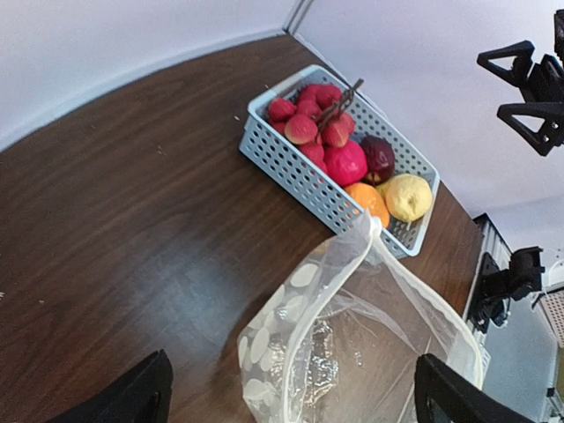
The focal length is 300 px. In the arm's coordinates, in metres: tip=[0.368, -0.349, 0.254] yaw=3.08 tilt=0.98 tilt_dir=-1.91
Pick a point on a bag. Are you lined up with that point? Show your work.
Bag: pixel (331, 347)
Going straight down, the gripper lands at: (208, 366)
Offset right in the image ≈ 0.155 m
Offset up in the image ≈ 0.031 m
Image right, in the arm's axes = (cos(yaw), sin(yaw)) = (cos(3.08), sin(3.08)) = (-0.998, 0.062)
Image up, in the arm's axes = (-sin(yaw), cos(yaw)) = (-0.062, -0.998)
Move = offset right × image right + offset up × image up = 0.155 × (-0.998, 0.062) + 0.031 × (-0.062, -0.998) = (-0.157, -0.021) m
Target = tip + move = (0.368, -0.349) + (-0.157, -0.021) = (0.211, -0.370) m
Distance to move = √((-0.157)² + (-0.021)²) = 0.158 m
Lined up (within 0.02 m)? 0.158 ≥ 0.02, so no
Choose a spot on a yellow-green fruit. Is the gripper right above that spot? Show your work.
Yellow-green fruit: pixel (408, 193)
Going straight down, the gripper lands at: (208, 366)
Offset right in the image ≈ 0.235 m
Offset up in the image ≈ 0.226 m
Image right, in the arm's axes = (cos(yaw), sin(yaw)) = (cos(3.08), sin(3.08)) = (-0.998, 0.062)
Image up, in the arm's axes = (-sin(yaw), cos(yaw)) = (-0.062, -0.998)
Move = offset right × image right + offset up × image up = 0.235 × (-0.998, 0.062) + 0.226 × (-0.062, -0.998) = (-0.249, -0.211) m
Target = tip + move = (0.368, -0.349) + (-0.249, -0.211) = (0.119, -0.560) m
Distance to move = √((-0.249)² + (-0.211)²) = 0.326 m
Lined up (within 0.02 m)? 0.326 ≥ 0.02, so no
